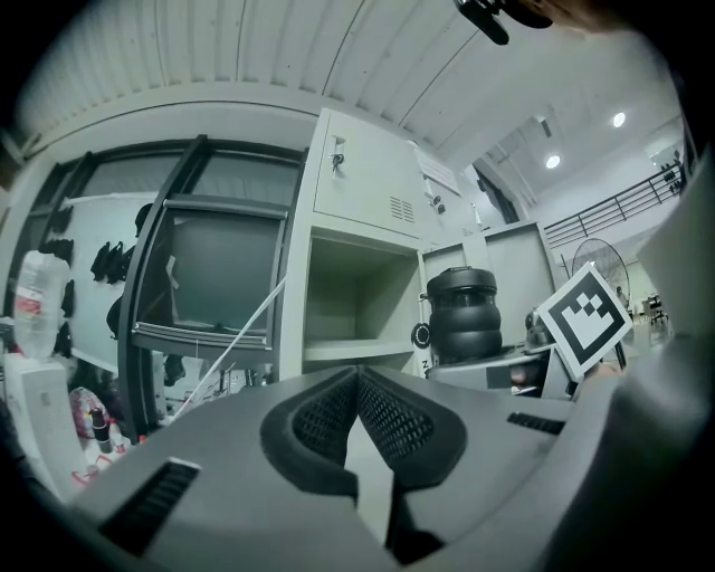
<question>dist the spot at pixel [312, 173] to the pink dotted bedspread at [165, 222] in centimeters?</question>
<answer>I don't see a pink dotted bedspread.</answer>
<question>Where in the image can you see a bottle?</question>
<answer>[463, 313]</answer>
